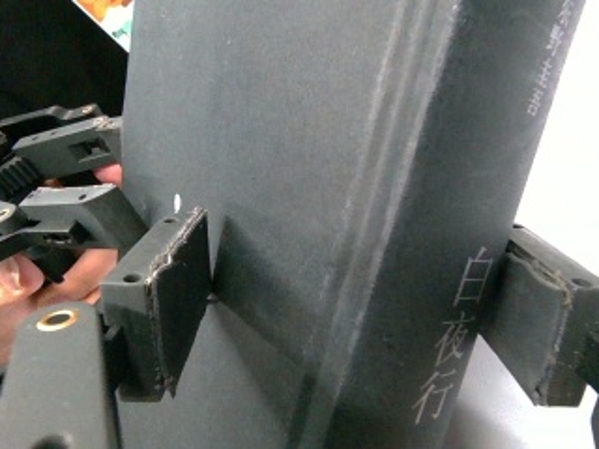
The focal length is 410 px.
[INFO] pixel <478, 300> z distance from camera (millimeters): 74
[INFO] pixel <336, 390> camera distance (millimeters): 68
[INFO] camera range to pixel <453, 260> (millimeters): 66
